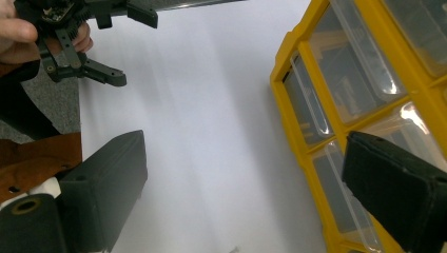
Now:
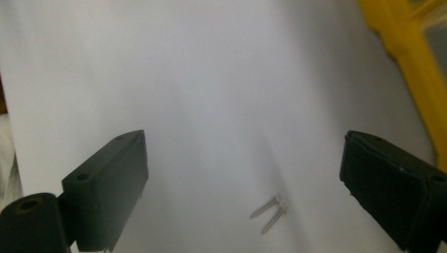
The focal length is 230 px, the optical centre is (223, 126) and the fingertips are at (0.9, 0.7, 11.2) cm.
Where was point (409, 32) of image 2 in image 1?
[306, 160]
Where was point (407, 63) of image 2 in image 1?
[308, 177]
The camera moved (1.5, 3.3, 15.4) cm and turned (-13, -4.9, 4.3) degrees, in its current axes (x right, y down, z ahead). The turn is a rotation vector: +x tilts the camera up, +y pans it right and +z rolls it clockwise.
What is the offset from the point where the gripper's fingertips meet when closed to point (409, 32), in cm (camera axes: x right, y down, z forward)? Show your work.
Match in image 1: (306, 160)
Lens distortion: small
With the camera's turn undone = (306, 160) rotated by (13, 4.9, -4.3) degrees = (329, 101)
Shift in x = 329 − 409 = -80 px
Pixels from centre = 329 − 223 = 106 px
Depth = (focal length × move right − pixels from centre × move ahead) / shift = (230 × 1.5 − 106 × 15.4) / (-80) = (345 − 1632.4) / (-80) = -1287.4 / (-80) = 16.1 cm
Right of the camera ≈ 13.2 cm
Down from the camera ≈ -6.6 cm
Offset = (right, down, depth) − fingertips = (13.2, -6.6, 16.1) − (0.9, 0.7, 11.2) = (12.3, -7.3, 4.9) cm
Between the fingers? no
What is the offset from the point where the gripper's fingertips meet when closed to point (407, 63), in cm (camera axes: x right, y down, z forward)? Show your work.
Match in image 1: (308, 177)
Lens distortion: small
With the camera's turn undone = (308, 177) rotated by (13, 4.9, -4.3) degrees = (331, 118)
Shift in x = 331 − 407 = -76 px
Pixels from centre = 331 − 223 = 108 px
Depth = (focal length × move right − pixels from centre × move ahead) / shift = (230 × 1.5 − 108 × 15.4) / (-76) = (345 − 1663.2) / (-76) = -1318.2 / (-76) = 17.3 cm
Right of the camera ≈ 14.0 cm
Down from the camera ≈ -4.8 cm
Offset = (right, down, depth) − fingertips = (14.0, -4.8, 17.3) − (0.9, 0.7, 11.2) = (13.1, -5.5, 6.1) cm
Between the fingers? no
